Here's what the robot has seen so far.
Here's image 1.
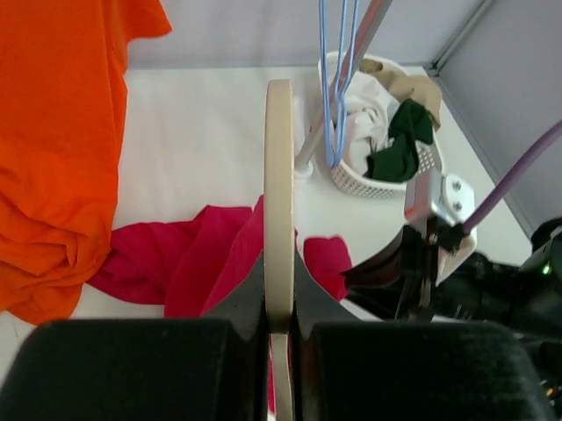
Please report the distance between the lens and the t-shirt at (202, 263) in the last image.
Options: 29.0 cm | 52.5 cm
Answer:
52.5 cm
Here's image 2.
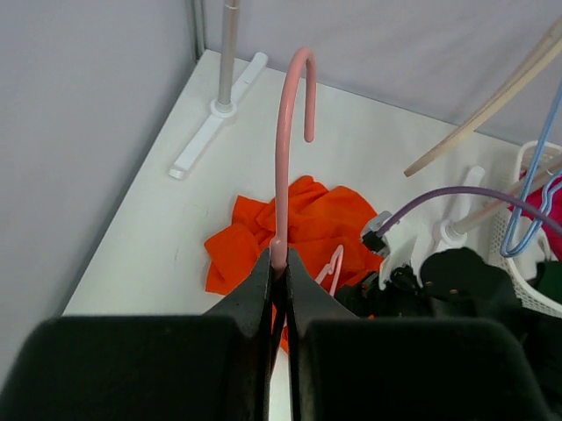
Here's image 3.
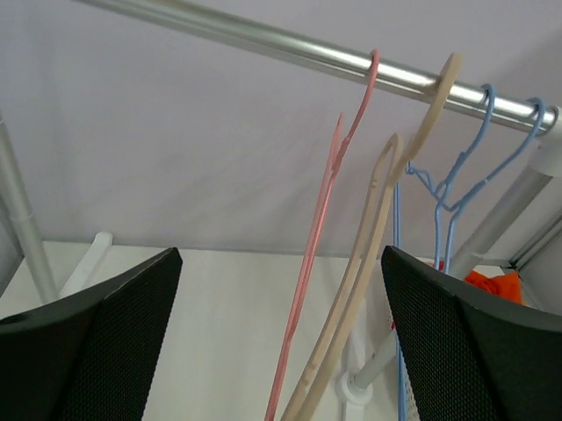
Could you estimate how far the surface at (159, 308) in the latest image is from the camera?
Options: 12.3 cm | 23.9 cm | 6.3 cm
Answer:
12.3 cm
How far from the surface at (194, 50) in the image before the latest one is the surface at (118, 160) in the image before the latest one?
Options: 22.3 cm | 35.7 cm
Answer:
35.7 cm
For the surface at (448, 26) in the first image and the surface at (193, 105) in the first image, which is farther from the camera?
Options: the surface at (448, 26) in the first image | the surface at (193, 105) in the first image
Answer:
the surface at (448, 26) in the first image
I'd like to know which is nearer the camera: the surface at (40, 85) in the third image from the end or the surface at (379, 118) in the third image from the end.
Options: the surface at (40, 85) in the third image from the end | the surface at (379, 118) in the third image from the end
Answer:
the surface at (40, 85) in the third image from the end
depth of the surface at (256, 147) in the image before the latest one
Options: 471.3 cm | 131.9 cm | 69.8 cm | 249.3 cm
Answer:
69.8 cm
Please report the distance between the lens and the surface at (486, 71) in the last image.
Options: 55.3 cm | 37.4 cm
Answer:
55.3 cm
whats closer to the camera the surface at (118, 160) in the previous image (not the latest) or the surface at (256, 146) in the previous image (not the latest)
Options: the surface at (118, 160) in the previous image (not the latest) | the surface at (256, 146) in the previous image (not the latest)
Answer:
the surface at (118, 160) in the previous image (not the latest)
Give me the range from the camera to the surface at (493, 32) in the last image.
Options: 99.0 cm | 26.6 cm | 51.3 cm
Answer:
51.3 cm
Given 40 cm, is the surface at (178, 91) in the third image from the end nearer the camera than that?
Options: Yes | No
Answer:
No
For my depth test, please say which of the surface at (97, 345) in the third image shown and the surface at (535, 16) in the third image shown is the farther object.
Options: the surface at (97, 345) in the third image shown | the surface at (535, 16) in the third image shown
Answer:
the surface at (535, 16) in the third image shown
